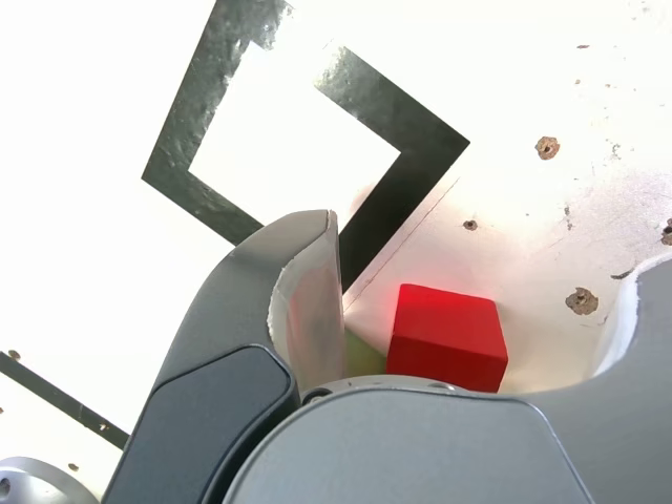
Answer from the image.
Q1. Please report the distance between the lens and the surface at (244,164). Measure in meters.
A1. 0.174 meters

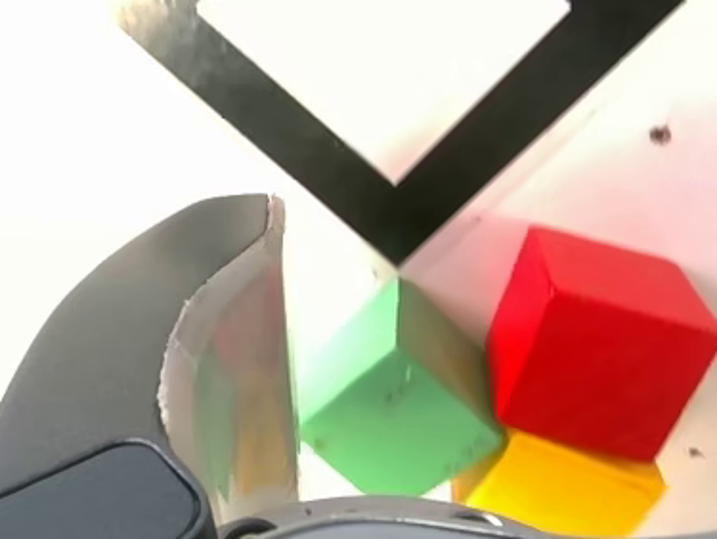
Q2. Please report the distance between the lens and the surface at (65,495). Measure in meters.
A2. 0.068 meters

